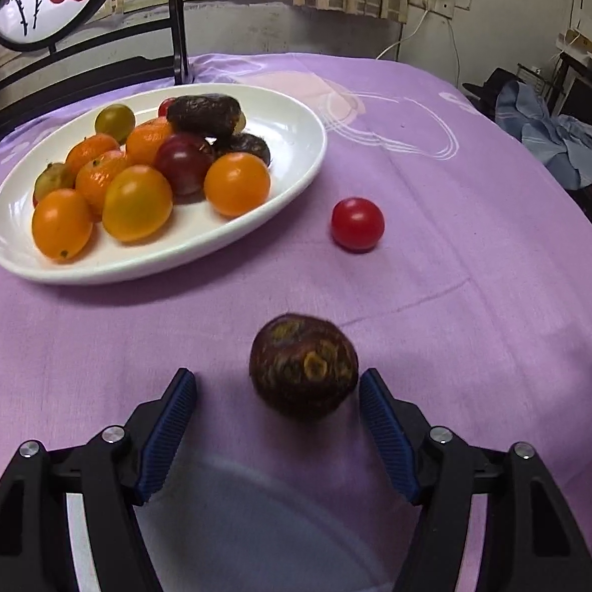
[request] For a two-finger grasp, how wide is the red tomato? Spell it out.
[reply] Three centimetres
[request] Kindly provide the distance between the purple tablecloth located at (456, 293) and the red tomato located at (357, 223). Spell it out.
[reply] Seven centimetres
[request] What depth does the camera see the purple tablecloth at? Spell it out.
[reply] Fifteen centimetres
